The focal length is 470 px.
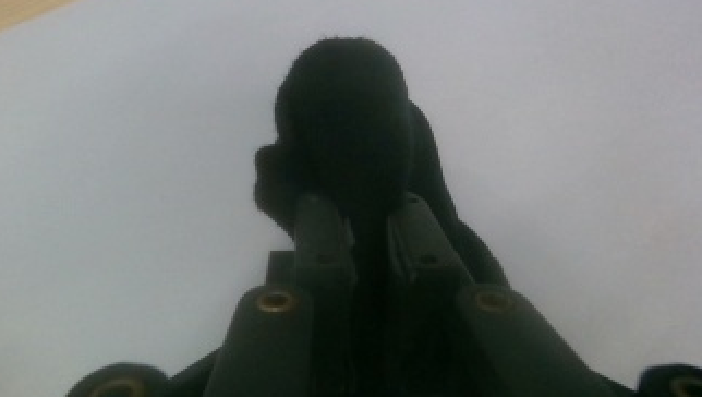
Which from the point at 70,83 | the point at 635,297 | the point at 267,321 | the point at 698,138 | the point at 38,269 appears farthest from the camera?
the point at 698,138

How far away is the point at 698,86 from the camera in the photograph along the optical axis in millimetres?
315

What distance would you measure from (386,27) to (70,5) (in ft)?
0.58

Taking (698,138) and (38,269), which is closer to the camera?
(38,269)

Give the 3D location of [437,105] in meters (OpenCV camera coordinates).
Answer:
(0.048, -0.053, 0.275)

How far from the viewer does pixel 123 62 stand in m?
0.24

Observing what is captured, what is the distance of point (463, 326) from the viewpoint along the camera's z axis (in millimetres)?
70

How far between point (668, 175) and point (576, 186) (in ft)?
0.20

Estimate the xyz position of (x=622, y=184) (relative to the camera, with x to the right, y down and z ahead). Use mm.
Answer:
(155, -8, 285)

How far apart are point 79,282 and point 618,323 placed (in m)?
0.28

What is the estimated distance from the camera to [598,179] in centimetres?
28.3

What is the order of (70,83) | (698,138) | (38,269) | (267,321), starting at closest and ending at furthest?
1. (267,321)
2. (38,269)
3. (70,83)
4. (698,138)

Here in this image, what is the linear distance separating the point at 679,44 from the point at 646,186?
10.6 cm

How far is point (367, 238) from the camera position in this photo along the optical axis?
10.8 cm

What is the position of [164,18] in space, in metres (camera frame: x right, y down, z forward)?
(-0.104, -0.100, 0.255)

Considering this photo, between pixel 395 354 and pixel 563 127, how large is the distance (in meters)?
0.24

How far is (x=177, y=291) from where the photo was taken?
0.734ft

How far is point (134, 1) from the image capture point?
25.4 cm

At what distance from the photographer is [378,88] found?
0.362 feet

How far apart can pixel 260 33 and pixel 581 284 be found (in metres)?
0.22

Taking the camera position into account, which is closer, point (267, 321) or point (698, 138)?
point (267, 321)

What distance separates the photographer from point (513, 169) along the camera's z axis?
0.27 m

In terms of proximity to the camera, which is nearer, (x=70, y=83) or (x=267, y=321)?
(x=267, y=321)
